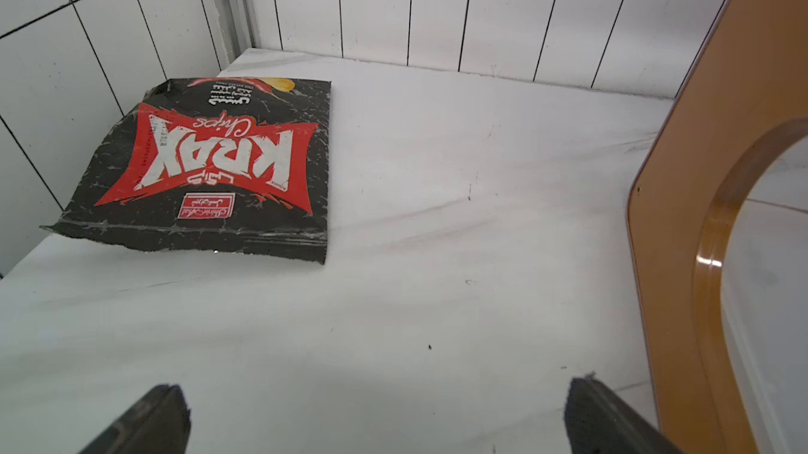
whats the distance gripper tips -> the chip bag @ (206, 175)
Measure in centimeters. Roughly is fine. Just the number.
23

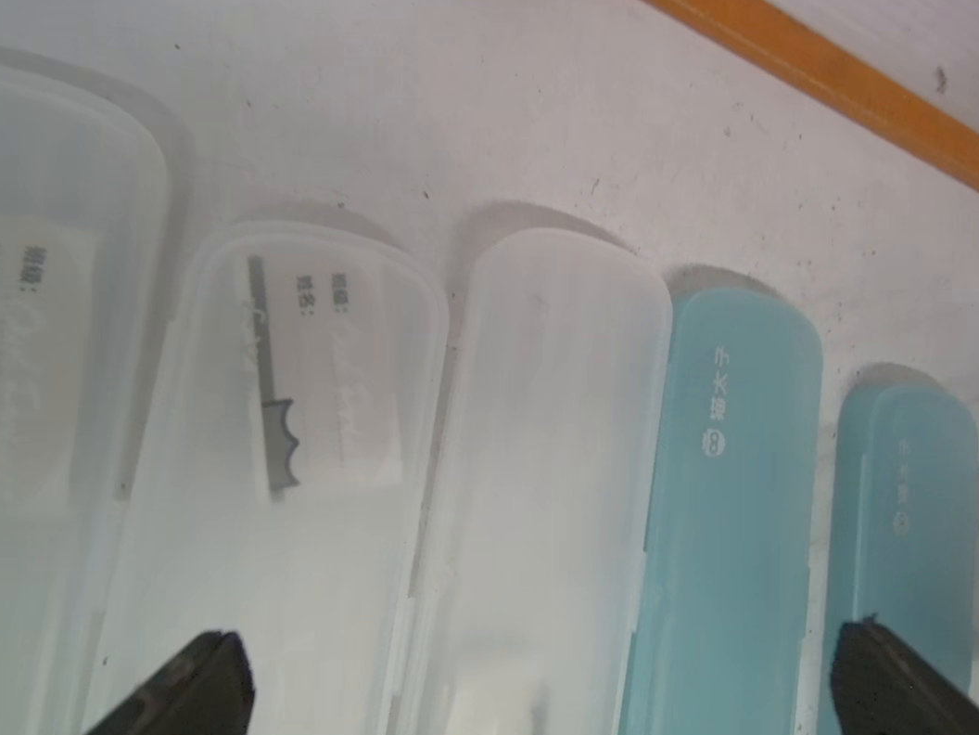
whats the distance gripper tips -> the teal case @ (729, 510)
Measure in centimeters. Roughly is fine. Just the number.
17

